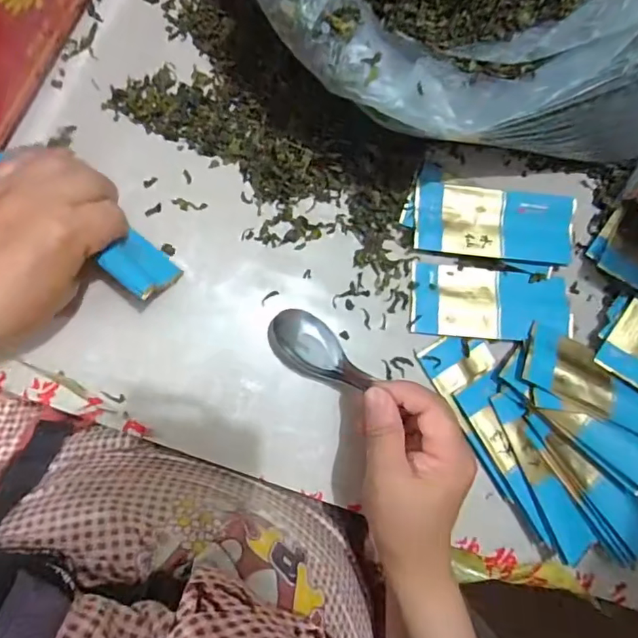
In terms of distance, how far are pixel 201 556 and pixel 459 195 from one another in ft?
1.001

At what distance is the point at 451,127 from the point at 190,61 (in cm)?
19.9

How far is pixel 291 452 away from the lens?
35.6cm

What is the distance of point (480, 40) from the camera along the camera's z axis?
1.116 ft

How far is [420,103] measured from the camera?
0.991 ft

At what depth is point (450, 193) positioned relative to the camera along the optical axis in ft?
1.286

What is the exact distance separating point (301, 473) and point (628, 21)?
0.347m

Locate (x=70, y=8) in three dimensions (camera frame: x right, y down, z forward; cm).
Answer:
(-16.5, -20.7, 33.9)

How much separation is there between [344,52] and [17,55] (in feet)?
0.650

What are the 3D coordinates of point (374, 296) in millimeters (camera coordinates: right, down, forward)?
(41, -16, 379)

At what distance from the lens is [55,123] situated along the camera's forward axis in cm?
34.7

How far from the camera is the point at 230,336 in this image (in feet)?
1.160

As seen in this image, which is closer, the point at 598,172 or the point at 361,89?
the point at 361,89

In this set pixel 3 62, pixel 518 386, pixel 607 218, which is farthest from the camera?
pixel 607 218

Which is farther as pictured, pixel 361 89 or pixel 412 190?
pixel 412 190

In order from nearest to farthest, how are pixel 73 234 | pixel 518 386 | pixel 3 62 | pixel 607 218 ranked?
pixel 73 234
pixel 3 62
pixel 518 386
pixel 607 218

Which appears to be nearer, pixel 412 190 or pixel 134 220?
pixel 134 220

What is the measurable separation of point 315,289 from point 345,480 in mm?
138

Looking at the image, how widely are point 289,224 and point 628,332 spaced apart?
0.273 meters

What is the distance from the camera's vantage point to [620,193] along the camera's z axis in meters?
0.423

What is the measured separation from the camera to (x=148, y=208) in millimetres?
353

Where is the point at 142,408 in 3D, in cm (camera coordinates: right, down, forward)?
(-11.7, 5.9, 33.9)

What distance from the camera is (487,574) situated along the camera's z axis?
367 millimetres
